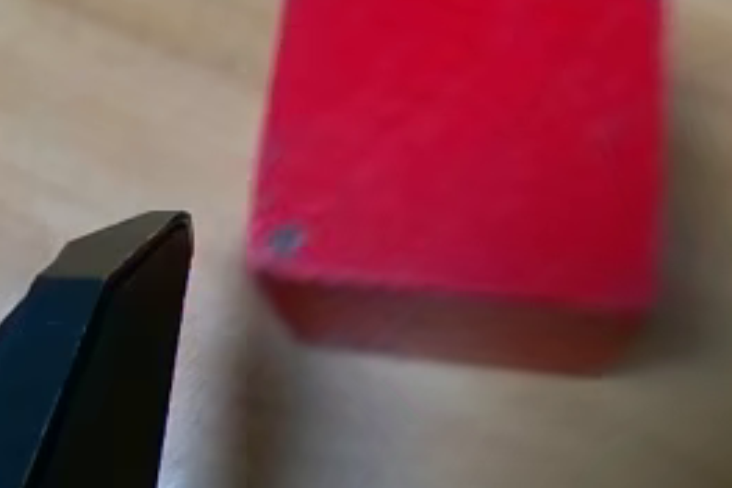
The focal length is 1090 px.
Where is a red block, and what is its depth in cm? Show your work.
Position in the image: (458, 203)
Opposite edges: (265, 129), (663, 163)
Span in the image = √((663 - 265)² + (163 - 129)²) = 399 px
Real span ≈ 4.1 cm
Depth = focal length · real span / span in the image = 1090 · 4.1 / 399 = 11.2 cm
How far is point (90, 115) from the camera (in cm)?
16.1
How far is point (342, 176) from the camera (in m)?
0.110
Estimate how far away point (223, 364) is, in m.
0.147
